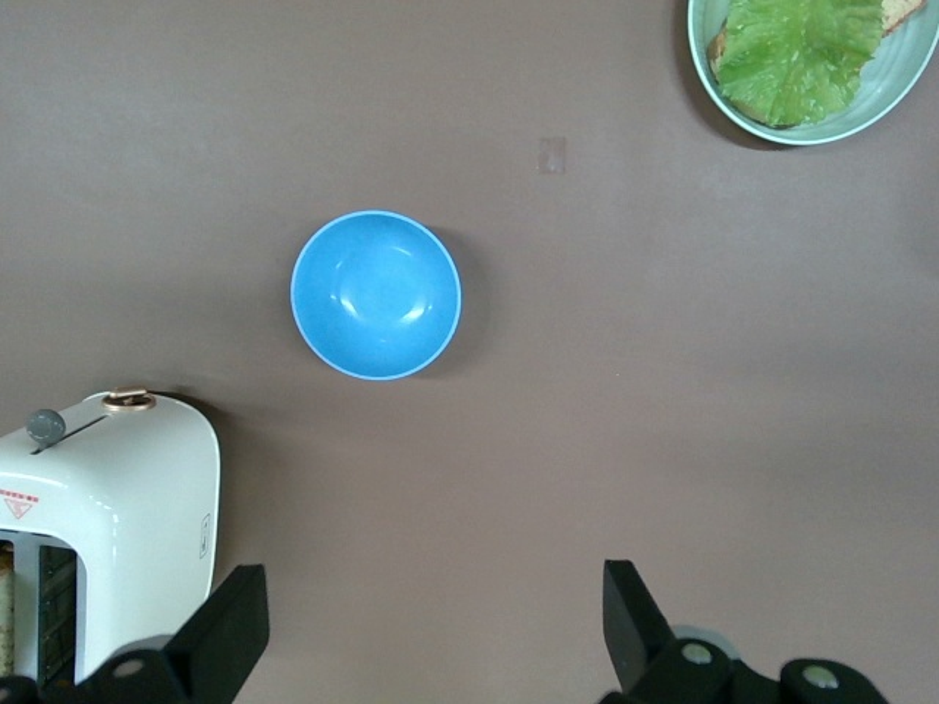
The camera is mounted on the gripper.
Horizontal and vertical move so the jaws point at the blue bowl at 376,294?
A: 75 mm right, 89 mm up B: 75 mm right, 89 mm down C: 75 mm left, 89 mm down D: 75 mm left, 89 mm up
D
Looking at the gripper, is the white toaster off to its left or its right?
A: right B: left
B
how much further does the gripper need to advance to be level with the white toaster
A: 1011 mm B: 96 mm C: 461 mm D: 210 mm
D
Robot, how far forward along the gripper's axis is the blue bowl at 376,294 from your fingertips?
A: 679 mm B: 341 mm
B
